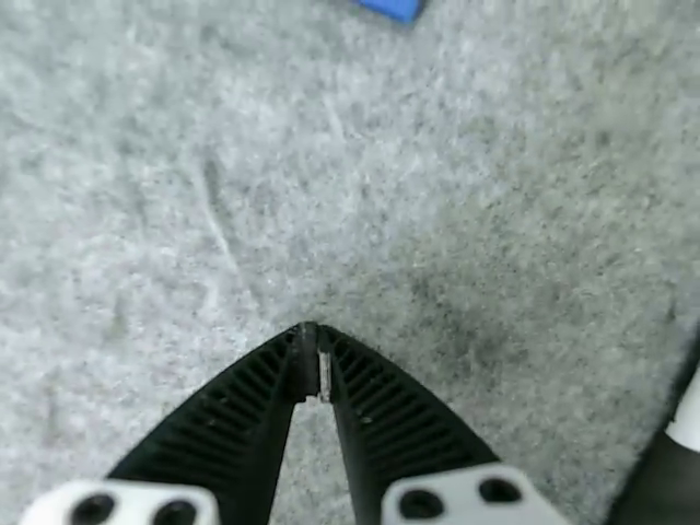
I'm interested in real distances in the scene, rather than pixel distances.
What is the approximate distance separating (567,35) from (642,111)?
26mm

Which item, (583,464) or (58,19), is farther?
(583,464)

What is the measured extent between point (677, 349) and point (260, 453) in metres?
0.12

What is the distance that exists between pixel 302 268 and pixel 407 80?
0.172ft

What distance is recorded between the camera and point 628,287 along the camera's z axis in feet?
0.43

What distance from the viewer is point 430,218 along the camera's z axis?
0.412 ft

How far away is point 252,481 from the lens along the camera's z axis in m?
0.08

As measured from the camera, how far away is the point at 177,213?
124 millimetres

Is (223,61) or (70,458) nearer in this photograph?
(223,61)

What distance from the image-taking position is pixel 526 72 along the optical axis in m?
0.12

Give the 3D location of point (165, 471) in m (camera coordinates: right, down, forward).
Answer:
(-0.028, 0.035, 0.082)

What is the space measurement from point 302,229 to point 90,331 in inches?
2.48

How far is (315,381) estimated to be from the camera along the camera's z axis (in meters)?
0.12

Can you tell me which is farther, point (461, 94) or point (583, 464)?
point (583, 464)

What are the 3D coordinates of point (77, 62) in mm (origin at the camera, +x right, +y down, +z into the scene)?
(-59, -44, 114)

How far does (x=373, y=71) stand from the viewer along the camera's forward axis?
11.6cm

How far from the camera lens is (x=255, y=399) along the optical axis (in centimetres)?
10.0

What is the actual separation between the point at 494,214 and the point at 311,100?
5.3 centimetres

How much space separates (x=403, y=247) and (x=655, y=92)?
2.73 inches

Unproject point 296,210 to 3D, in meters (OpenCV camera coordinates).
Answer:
(-0.010, -0.012, 0.125)

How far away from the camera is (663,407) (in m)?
0.14
